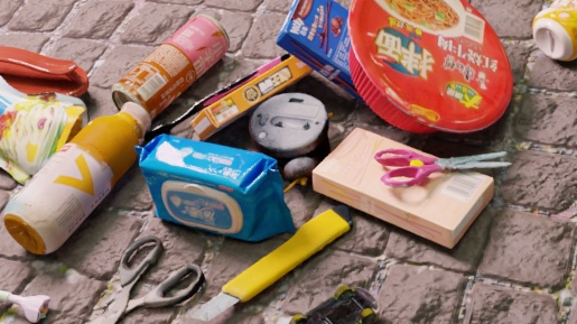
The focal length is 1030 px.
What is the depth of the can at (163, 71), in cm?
117.4
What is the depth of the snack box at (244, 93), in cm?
111.1
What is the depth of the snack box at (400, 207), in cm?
100.1
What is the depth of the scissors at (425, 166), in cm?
99.8
